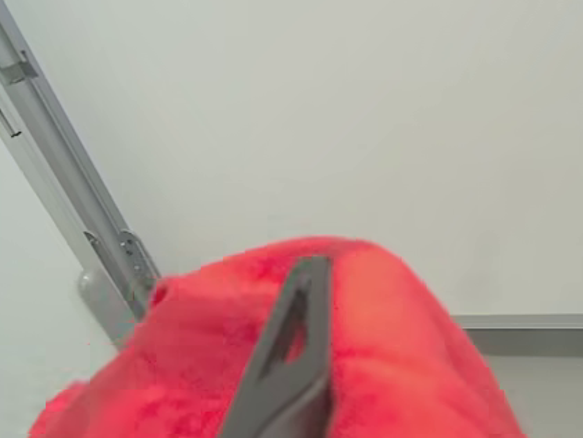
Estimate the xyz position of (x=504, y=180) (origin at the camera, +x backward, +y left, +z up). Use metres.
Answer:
(-0.658, -0.209, 0.037)

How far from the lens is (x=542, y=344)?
2.616ft

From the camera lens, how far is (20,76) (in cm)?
83.1

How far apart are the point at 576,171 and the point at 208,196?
432 mm

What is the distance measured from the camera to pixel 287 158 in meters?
0.761

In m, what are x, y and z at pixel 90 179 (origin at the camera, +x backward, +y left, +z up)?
(-0.903, 0.264, 0.051)

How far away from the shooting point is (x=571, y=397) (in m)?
0.716

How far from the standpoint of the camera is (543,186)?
0.644 meters

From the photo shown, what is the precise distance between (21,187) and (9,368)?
0.657ft

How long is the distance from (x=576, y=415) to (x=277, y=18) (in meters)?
0.505

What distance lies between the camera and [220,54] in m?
0.722

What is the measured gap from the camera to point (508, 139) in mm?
634

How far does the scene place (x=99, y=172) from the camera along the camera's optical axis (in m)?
0.910

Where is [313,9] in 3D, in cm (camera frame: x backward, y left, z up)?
(-64.7, -2.2, 20.0)

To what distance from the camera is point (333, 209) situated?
2.544ft

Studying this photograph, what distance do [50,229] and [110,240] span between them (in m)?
0.127

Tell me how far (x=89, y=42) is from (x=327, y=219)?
343 millimetres
